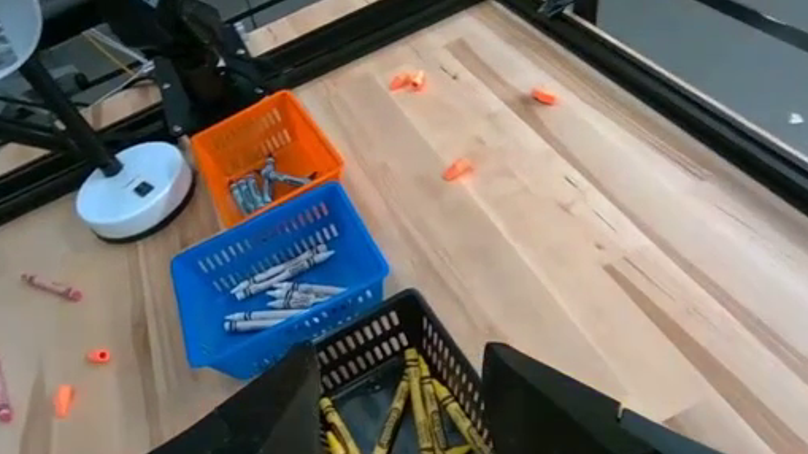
The blue basket at (316, 219) is the target. Which way does the orange fragment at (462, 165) have to move in the image to reach it, right or left?
Left.

do the fingertips overshoot the blue basket at (316, 219) when the gripper goes 59 cm forward? True or false?
True.

Would the fingertips overshoot the level of the orange fragment were the gripper moved 70 cm forward along its axis? True or false?
True.

